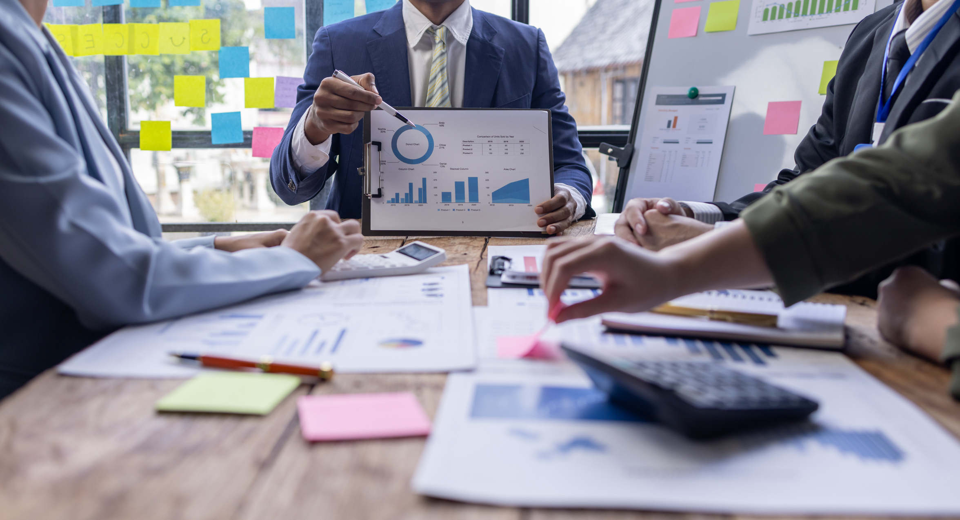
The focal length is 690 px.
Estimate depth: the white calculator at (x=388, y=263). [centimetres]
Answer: About 78.6 cm.
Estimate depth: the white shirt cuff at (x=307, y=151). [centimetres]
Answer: About 118.1 cm.
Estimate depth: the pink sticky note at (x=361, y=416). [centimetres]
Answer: About 43.2 cm.
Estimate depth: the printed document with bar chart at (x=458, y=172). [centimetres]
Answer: About 103.2 cm.
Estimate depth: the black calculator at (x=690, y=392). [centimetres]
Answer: About 40.0 cm.
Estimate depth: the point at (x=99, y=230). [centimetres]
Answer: About 55.4 cm.
